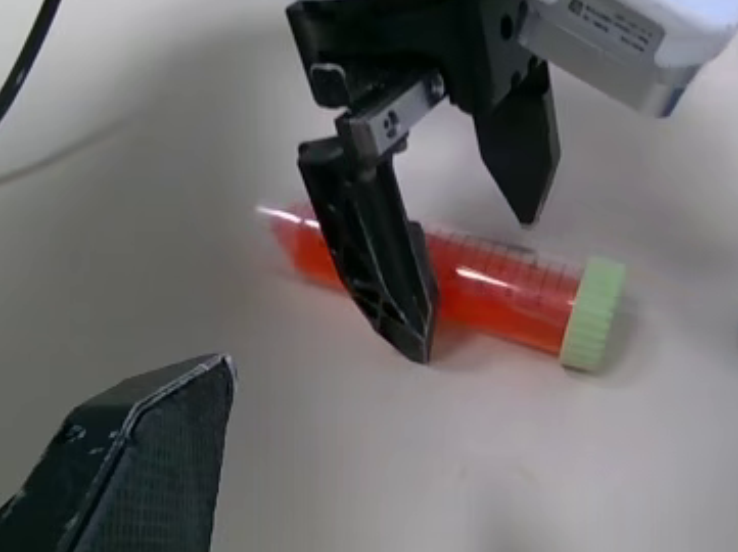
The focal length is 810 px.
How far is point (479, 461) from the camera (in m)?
0.216
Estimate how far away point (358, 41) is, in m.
0.198
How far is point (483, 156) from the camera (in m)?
0.264
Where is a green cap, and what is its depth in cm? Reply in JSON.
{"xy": [597, 297], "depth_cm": 23.0}
